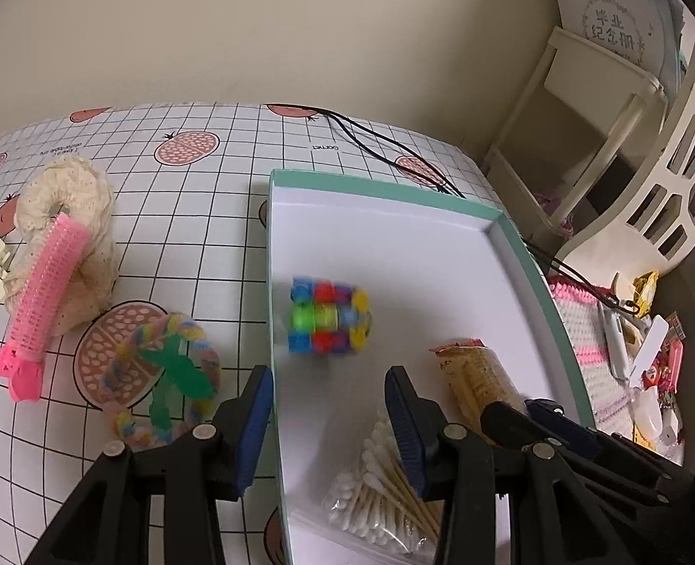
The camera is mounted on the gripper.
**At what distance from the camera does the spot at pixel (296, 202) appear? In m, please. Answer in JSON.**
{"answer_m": 0.237}

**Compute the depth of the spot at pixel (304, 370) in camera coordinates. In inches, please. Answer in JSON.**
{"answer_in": 6.4}

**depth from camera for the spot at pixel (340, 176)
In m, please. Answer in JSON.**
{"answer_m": 0.233}

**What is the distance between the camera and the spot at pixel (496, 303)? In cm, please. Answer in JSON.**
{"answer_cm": 24.4}

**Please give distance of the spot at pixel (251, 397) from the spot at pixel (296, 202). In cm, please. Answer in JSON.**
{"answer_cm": 17.7}

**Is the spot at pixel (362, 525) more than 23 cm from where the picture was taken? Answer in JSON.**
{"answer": false}

